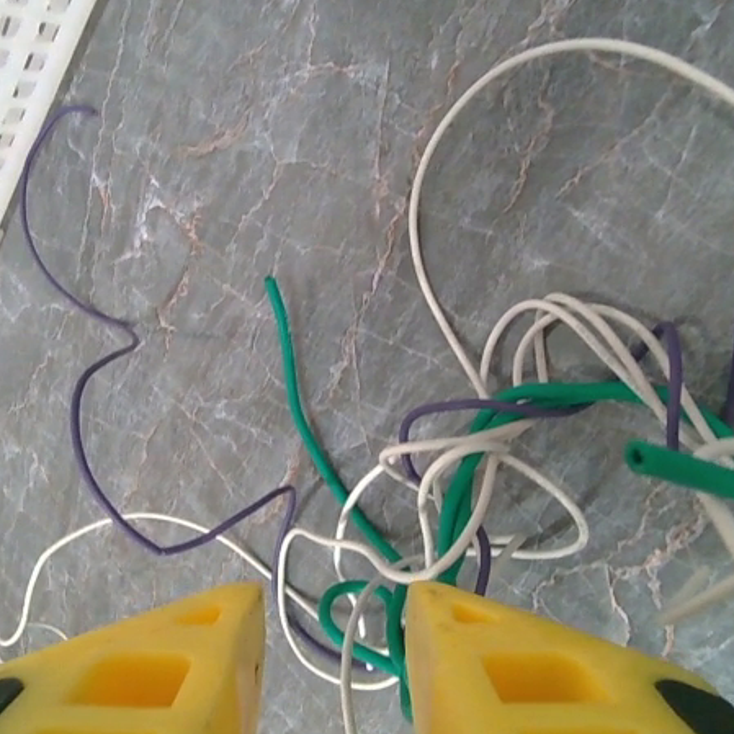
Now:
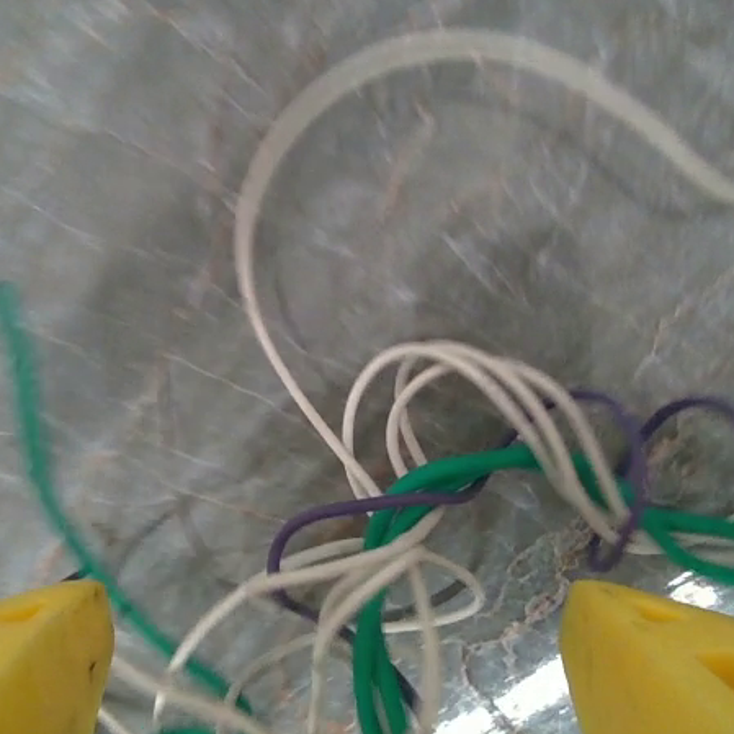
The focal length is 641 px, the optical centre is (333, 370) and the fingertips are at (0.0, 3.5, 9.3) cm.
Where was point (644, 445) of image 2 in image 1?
out of view
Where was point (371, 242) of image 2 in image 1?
[507, 221]
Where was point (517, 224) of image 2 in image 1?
[634, 188]
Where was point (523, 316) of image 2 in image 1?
[645, 269]
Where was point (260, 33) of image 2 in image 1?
[410, 67]
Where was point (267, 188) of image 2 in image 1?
[421, 187]
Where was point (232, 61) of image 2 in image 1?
[392, 92]
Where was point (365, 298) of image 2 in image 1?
[505, 268]
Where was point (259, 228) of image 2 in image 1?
[418, 220]
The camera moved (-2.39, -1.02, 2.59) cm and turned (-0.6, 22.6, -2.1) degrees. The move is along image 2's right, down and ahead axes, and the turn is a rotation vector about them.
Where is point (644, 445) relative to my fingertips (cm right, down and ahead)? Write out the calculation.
In image 1: out of view, so can't triangulate
Depth ≈ 10.9 cm
Right of the camera = (x - centre x) × depth / focal length = (644 - 333) × 10.9 / 641 = 5.3 cm
Down from the camera = (y - centre y) × depth / focal length = (445 - 370) × 10.9 / 641 = 1.3 cm
From the fingertips = (right, down, depth) - fingertips = (5.3, 1.3, 10.9) - (0.0, 3.5, 9.3) = (5.3, -2.2, 1.6) cm
If I closed now, would that point be between the fingertips? no
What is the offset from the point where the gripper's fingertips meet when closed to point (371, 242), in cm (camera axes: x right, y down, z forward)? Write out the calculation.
In image 1: (507, 221)
Lens distortion: small
Corrected for the turn = (507, 221) rotated by (0.6, -22.6, 2.1) degrees = (255, 220)
Disparity in x = 255 - 371 = -116 px
Pixels from centre = 255 - 333 = -78 px
Depth = (focal length × move right - pixels from centre × move ahead) / disparity = (641 × (-2.39) - (-78) × 2.59) / (-116) = (-1531.99 - (-202.02)) / (-116) = -1329.97 / (-116) = 11.5 cm
Right of the camera = (x - centre x) × depth / focal length = (371 - 333) × 11.5 / 641 = 0.7 cm
Down from the camera = (y - centre y) × depth / focal length = (242 - 370) × 11.5 / 641 = -2.3 cm
From the fingertips = (right, down, depth) - fingertips = (0.7, -2.3, 11.5) - (0.0, 3.5, 9.3) = (0.7, -5.8, 2.2) cm
If I closed now, would that point be between the fingertips? no
